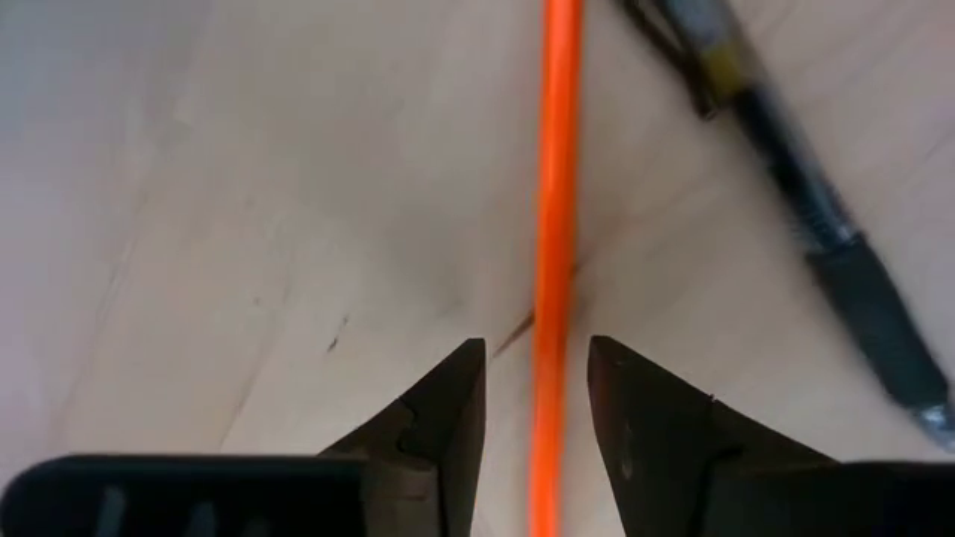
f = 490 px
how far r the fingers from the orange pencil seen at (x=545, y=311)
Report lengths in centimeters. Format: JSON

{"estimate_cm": 1.2}

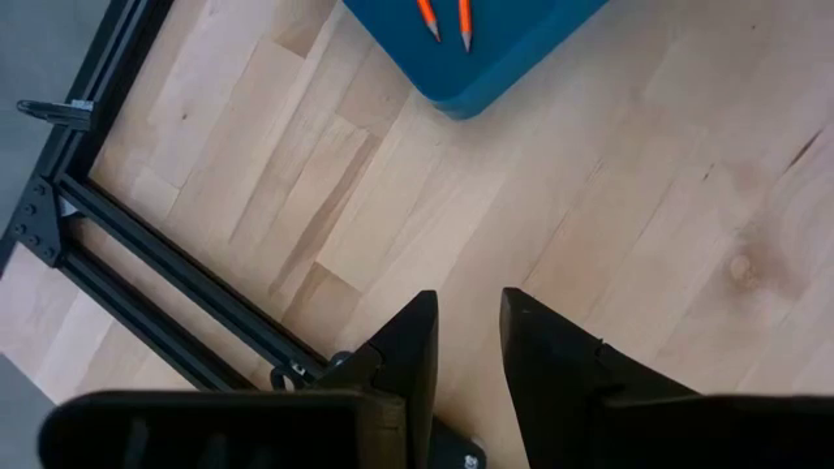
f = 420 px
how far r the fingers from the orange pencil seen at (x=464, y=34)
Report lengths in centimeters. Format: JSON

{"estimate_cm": 23.9}

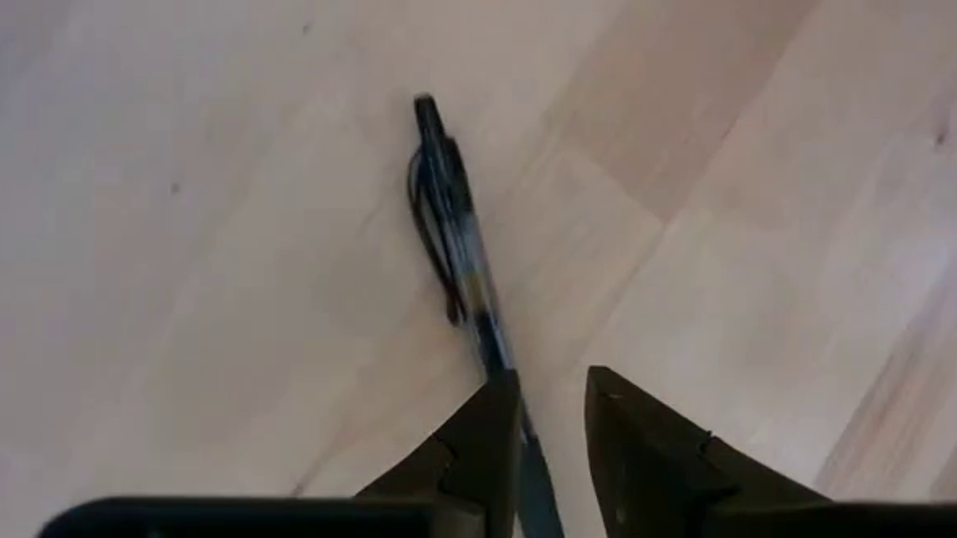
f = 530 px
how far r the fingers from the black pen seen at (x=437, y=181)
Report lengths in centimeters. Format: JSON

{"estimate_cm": 5.6}

